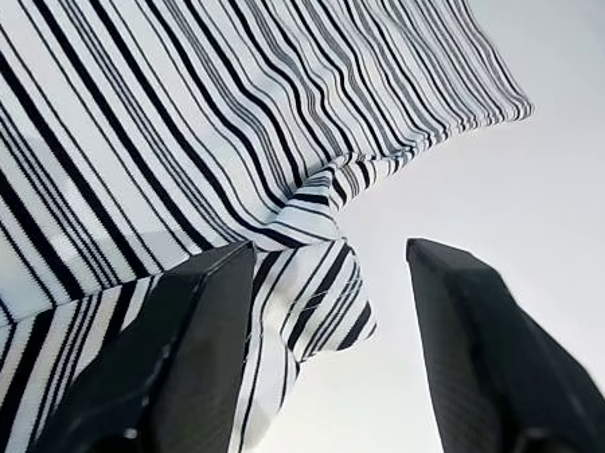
Farther one, point 51,265 or point 303,110? point 303,110
depth of point 352,180 relative to point 221,410, how much more
I need it in millimeters. about 105 mm
quick q: point 472,152 farther from cam than point 176,35? Answer yes or no. yes
What is the distance between the camera and point 202,192, in millimeters? about 151 mm
Taking depth into account, what's the distance between point 221,410 and point 303,110, in millimeters? about 141 mm
